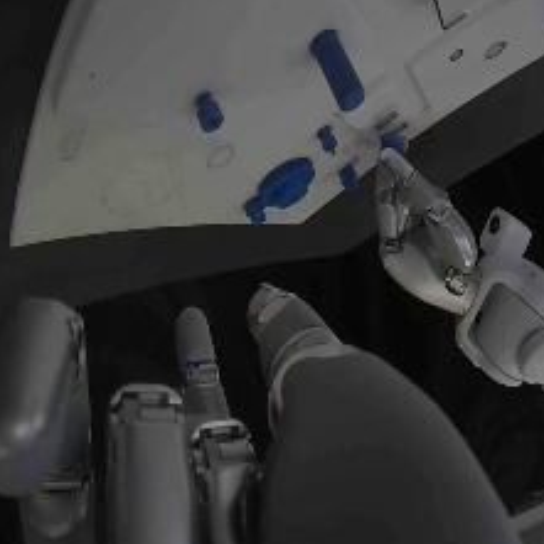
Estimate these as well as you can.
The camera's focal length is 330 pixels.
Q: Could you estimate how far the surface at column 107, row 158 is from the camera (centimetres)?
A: I'd estimate 19.3 cm.
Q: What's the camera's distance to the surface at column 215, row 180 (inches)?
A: About 11.3 in from the camera.
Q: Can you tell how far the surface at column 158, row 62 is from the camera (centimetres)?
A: Estimated at 14.3 cm.
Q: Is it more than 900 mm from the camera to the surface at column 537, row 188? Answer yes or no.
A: Yes
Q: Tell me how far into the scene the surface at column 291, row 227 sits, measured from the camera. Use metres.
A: Looks like 0.515 m.
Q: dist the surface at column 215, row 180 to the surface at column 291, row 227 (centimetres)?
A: About 24.1 cm.
